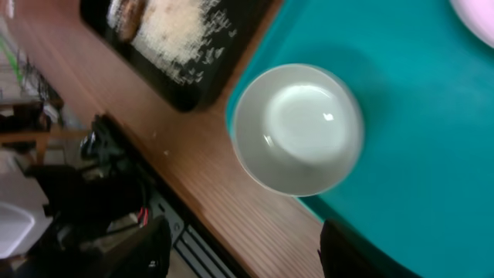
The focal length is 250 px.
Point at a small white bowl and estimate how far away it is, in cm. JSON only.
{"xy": [298, 127], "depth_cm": 26.7}
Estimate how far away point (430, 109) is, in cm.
21.5
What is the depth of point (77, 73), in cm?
46.3
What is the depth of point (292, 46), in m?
0.266
